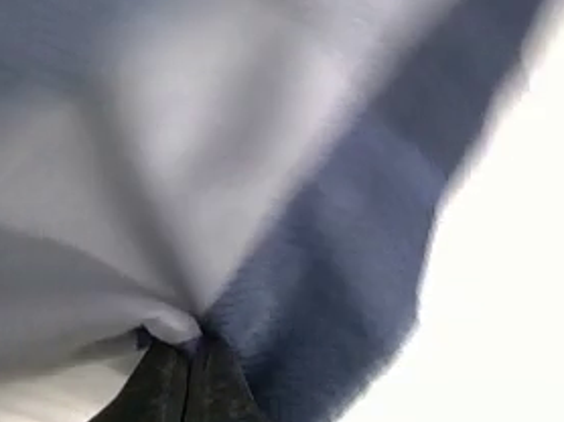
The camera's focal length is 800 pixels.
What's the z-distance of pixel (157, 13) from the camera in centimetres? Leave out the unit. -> 14.8
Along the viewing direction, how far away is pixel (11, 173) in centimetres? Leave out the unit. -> 14.8
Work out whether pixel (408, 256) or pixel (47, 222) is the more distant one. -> pixel (408, 256)
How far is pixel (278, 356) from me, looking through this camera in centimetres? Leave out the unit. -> 17.5
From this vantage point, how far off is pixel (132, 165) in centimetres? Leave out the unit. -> 15.7
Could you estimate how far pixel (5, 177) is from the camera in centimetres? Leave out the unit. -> 14.7
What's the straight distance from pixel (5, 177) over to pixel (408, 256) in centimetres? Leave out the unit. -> 9.2
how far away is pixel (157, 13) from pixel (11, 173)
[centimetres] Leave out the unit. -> 4.1
